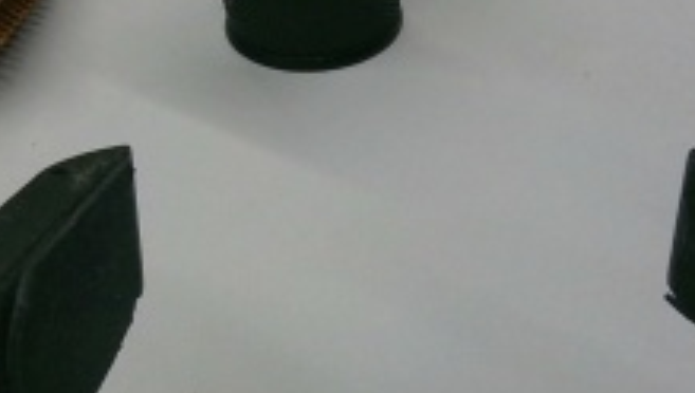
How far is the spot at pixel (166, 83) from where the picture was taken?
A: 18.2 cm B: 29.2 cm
B
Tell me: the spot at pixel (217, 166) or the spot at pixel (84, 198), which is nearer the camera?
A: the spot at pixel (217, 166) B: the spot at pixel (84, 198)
B
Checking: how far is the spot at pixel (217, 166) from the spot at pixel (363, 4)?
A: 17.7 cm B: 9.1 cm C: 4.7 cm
B
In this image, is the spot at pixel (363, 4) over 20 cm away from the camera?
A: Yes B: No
A
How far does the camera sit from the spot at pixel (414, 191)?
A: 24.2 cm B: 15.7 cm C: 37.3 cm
A
